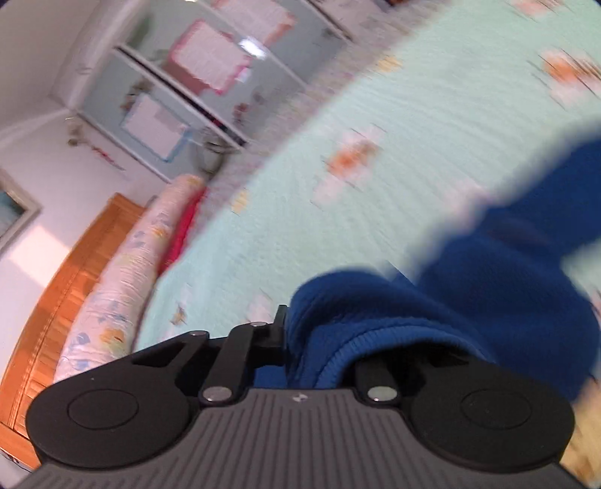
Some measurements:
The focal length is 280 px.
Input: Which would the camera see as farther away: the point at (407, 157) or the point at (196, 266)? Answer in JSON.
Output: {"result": "point at (196, 266)"}
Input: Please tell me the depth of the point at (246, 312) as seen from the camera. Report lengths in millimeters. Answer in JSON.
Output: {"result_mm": 433}
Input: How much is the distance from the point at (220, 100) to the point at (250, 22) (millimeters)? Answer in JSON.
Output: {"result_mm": 719}
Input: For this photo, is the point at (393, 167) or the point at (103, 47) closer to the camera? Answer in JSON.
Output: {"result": "point at (393, 167)"}
